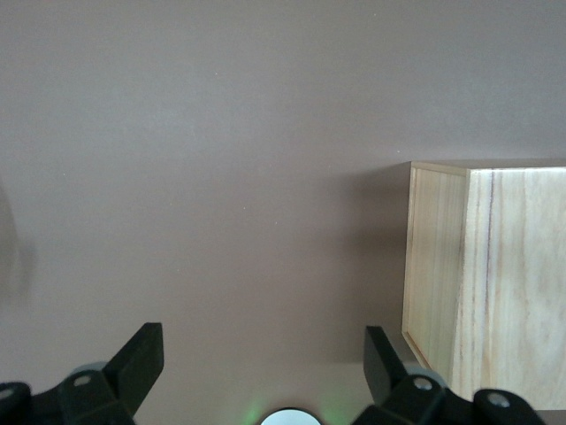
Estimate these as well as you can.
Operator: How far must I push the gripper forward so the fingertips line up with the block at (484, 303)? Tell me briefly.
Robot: Roughly 281mm.
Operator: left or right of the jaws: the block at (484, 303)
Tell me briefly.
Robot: Right, judging by the image.
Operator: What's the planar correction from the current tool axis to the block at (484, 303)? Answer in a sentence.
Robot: The gripper should go 273mm right and 78mm down.
